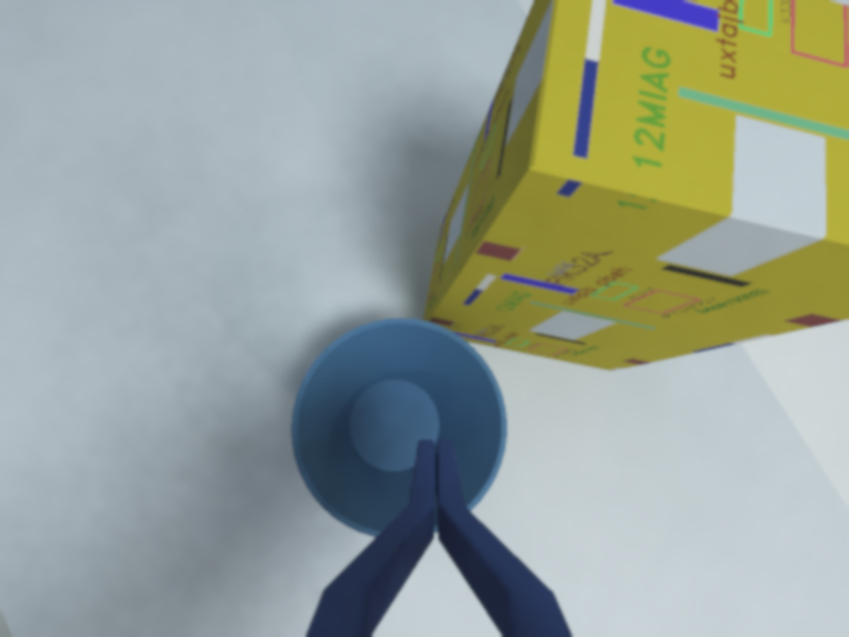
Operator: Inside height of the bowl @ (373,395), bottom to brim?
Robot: 4.6 cm.
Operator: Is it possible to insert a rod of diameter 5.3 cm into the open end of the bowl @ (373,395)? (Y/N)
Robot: Y.
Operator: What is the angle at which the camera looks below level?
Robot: 76 degrees.
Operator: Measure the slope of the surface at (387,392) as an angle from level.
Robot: 0 degrees.
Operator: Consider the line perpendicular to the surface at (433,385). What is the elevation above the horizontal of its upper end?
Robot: 27 degrees.
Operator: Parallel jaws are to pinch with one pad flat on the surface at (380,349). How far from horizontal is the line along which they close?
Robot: 26 degrees.
